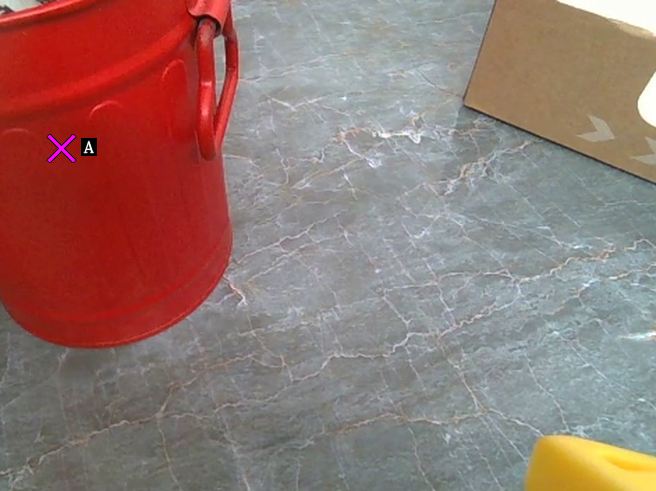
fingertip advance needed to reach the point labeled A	48 mm
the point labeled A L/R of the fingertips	left
